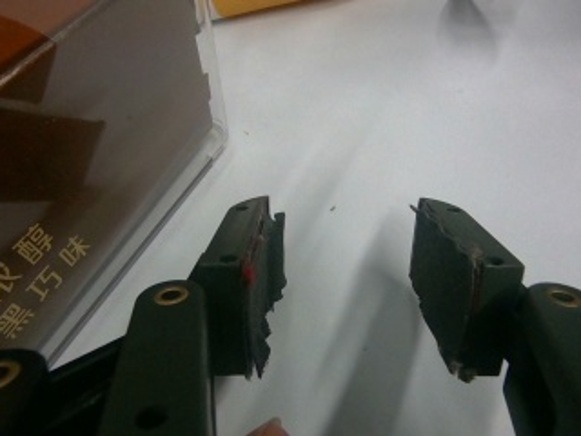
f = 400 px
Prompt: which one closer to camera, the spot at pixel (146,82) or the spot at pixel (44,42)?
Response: It's the spot at pixel (44,42).

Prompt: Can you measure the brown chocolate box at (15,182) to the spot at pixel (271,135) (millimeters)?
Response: Looks like 83 millimeters.

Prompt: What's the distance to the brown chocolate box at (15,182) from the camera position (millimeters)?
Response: 72 millimeters.

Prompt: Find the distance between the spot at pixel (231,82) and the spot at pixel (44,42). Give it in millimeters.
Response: 90 millimeters or so.

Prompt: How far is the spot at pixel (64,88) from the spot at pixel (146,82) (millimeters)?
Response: About 22 millimeters, straight-line.

